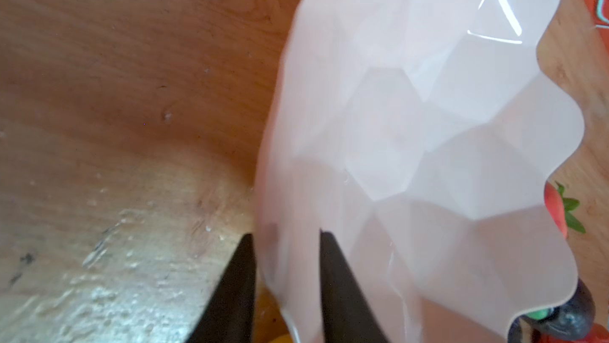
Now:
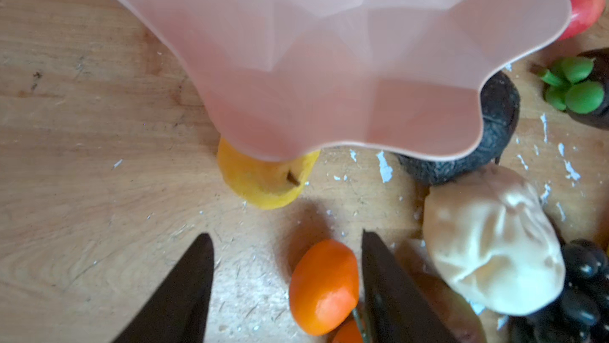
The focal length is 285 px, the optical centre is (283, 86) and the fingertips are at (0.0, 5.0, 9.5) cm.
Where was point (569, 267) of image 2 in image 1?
out of view
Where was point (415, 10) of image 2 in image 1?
[448, 213]
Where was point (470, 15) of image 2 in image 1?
[493, 237]
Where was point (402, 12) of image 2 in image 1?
[438, 211]
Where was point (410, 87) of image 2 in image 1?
[451, 319]
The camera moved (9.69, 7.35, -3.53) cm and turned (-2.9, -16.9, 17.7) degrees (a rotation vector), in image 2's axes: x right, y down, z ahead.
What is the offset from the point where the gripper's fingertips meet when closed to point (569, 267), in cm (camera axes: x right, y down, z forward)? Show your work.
In image 1: out of view, so can't triangulate
Estimated depth ≈ 18.4 cm
Right of the camera ≈ 18.6 cm
Down from the camera ≈ 11.0 cm
From the fingertips = (right, down, depth) − fingertips = (18.6, 11.0, 18.4) − (0.0, 5.0, 9.5) = (18.6, 6.0, 8.9) cm
Between the fingers? no
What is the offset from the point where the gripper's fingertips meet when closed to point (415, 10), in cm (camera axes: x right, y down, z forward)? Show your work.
In image 1: (448, 213)
Lens distortion: small
Corrected for the turn = (448, 213) rotated by (2.9, 16.9, -17.7) degrees = (624, 144)
Parallax in x = 624 − 415 = 209 px
Pixels from centre = 624 − 283 = 341 px
Depth = (focal length × move right − pixels from centre × move ahead) / parallax = (285 × 9.69 − 341 × (-3.53)) / 209 = (2761.65 − (-1203.73)) / 209 = 3965.38 / 209 = 19.0 cm
Right of the camera ≈ 8.8 cm
Down from the camera ≈ -4.7 cm
From the fingertips = (right, down, depth) − fingertips = (8.8, -4.7, 19.0) − (0.0, 5.0, 9.5) = (8.8, -9.7, 9.5) cm
Between the fingers? no
